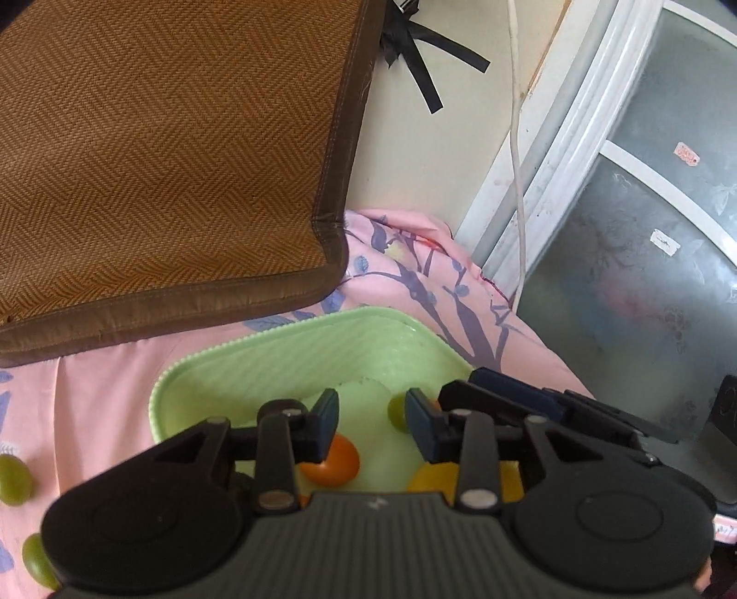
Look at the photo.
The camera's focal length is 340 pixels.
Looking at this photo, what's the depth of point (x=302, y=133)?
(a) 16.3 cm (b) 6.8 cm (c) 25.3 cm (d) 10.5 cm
(c)
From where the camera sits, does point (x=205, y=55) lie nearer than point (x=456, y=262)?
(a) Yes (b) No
(a)
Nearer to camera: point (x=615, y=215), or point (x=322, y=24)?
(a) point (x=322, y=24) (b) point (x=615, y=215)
(a)
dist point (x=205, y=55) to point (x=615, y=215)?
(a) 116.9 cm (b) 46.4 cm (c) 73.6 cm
(b)
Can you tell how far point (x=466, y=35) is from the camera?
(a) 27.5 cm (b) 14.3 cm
(a)
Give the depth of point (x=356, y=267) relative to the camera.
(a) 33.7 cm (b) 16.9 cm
(a)
